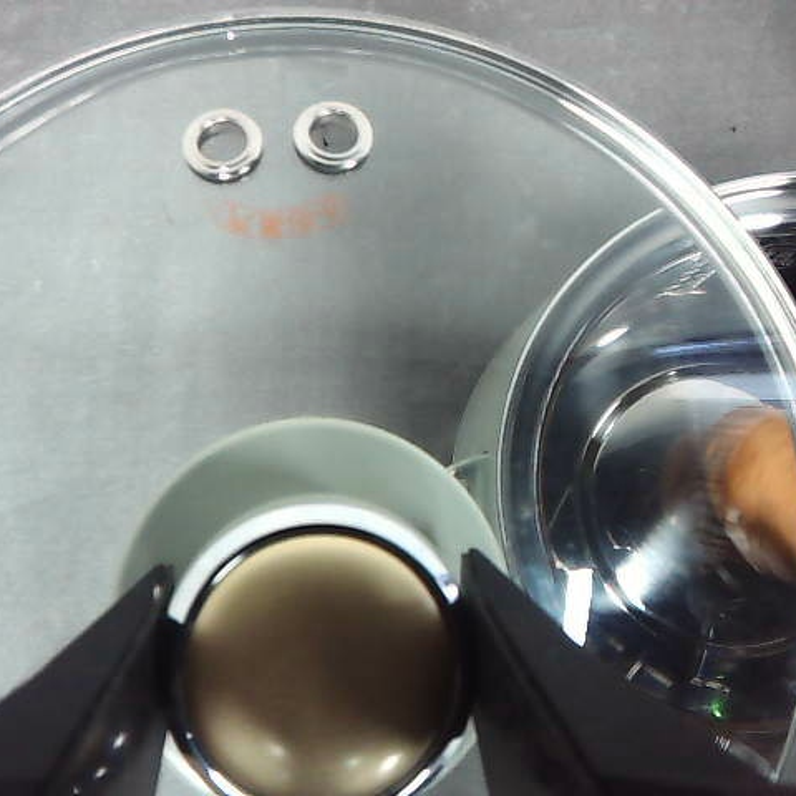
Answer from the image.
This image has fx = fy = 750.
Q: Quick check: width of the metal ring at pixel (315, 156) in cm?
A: 4.7 cm
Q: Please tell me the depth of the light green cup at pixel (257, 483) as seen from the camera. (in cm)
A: 11.6 cm
